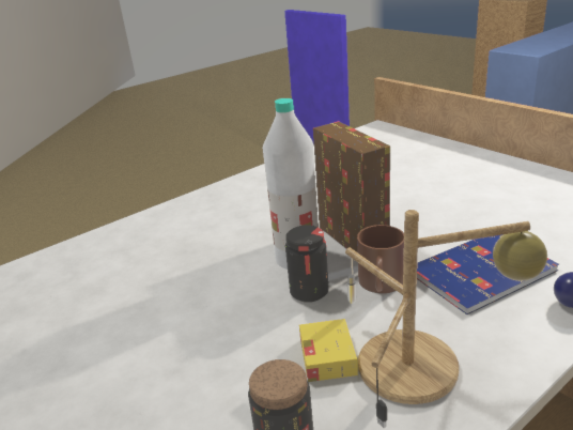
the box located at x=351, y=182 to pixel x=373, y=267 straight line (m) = 0.25
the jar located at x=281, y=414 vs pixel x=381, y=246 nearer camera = jar located at x=281, y=414
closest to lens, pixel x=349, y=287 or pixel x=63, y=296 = pixel x=349, y=287
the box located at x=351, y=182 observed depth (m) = 0.98
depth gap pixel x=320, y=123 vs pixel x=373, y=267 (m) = 2.05
